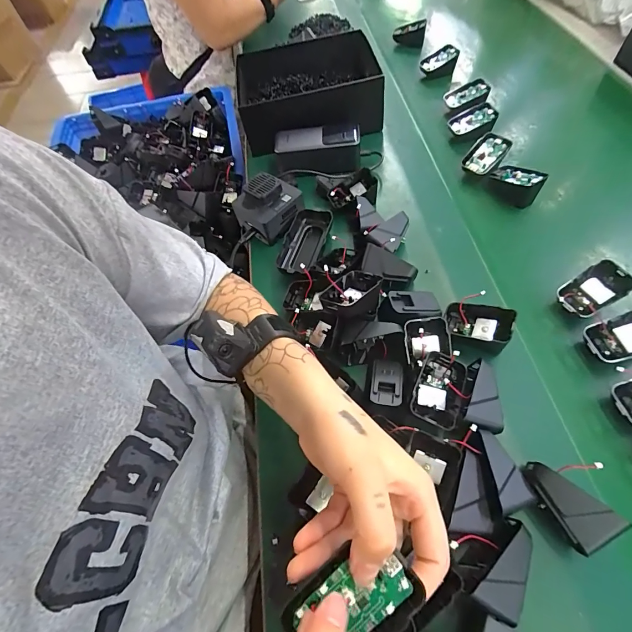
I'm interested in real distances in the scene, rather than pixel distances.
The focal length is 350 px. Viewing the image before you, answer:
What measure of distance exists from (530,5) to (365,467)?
1.246 metres

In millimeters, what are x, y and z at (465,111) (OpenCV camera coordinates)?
(251, -344, 594)

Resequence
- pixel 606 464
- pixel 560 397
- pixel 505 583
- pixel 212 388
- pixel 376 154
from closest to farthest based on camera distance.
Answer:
pixel 505 583, pixel 606 464, pixel 560 397, pixel 212 388, pixel 376 154

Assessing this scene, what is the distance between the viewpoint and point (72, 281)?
0.662ft

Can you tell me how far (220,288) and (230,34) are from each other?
796 mm

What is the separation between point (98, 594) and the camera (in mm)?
202

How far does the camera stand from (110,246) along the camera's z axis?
9.48 inches

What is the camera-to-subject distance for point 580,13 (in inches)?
32.97

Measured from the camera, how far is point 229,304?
1.104 ft

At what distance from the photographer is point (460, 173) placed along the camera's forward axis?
54.4 centimetres

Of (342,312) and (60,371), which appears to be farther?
(342,312)

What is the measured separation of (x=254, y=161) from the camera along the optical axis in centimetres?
60.4

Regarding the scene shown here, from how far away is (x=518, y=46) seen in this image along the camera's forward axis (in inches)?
36.54

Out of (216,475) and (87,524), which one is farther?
(216,475)

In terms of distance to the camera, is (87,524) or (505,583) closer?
(87,524)

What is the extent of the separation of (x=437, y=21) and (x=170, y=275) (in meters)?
1.049

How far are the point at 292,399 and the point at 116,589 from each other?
0.156 meters

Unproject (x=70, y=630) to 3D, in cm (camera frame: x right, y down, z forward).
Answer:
(-12.9, 16.5, 18.5)

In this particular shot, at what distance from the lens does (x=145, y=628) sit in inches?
10.97

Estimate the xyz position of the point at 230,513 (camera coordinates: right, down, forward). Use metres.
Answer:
(-0.090, 0.208, 0.372)

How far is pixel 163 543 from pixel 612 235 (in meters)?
0.866

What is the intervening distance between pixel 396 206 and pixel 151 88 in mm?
1273

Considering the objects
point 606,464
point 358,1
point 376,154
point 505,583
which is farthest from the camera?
point 358,1
